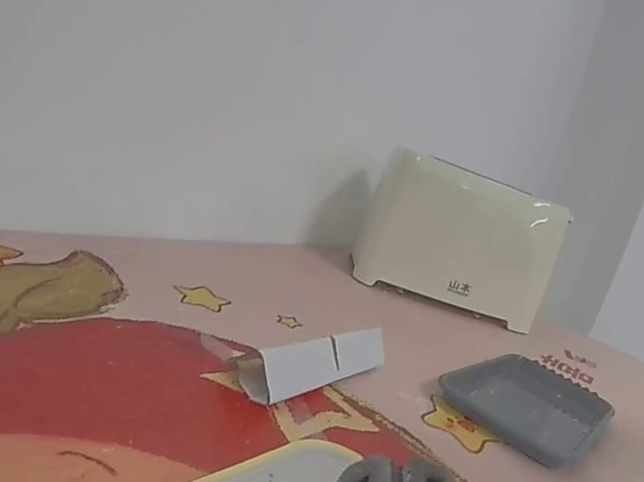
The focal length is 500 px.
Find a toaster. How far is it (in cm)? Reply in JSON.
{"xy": [454, 237], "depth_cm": 57.7}
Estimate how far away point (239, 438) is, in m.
0.22
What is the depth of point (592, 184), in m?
1.44
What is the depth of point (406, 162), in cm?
56.8
